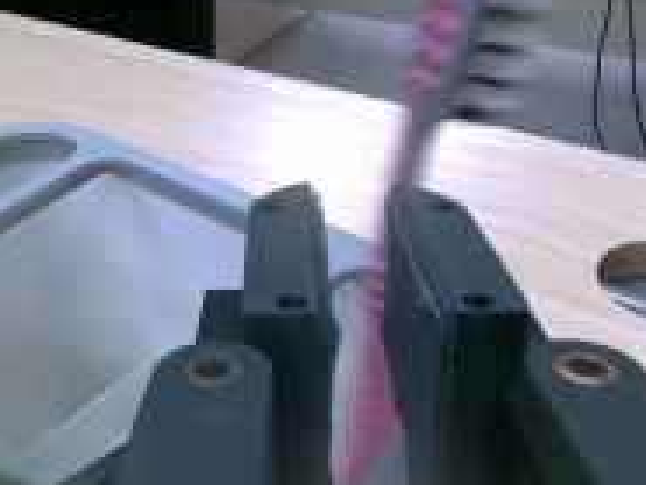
[request] depth from camera for the point at 375,123
[reply] around 424 millimetres
[request] depth from camera for the point at 274,319
[reply] around 78 millimetres
[request] Let me know the depth of the point at 295,165.
[reply] around 393 millimetres
[request] Find how much deeper the point at 106,225 is than the point at 305,441 in this image.
[reply] around 121 millimetres
[request] what is distance of the point at 626,85 to the camera
[reply] around 1454 millimetres
[request] how far away is the point at 525,399 from the camera in this shot
[reply] around 73 millimetres
